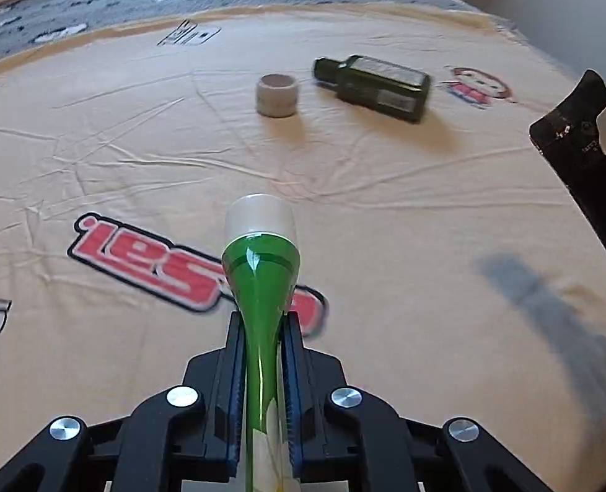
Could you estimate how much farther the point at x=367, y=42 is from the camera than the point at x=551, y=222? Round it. Approximately 20 cm
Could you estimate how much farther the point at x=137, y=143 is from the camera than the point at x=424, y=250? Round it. Approximately 5 cm
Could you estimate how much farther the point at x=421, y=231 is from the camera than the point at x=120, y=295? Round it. Approximately 5 cm
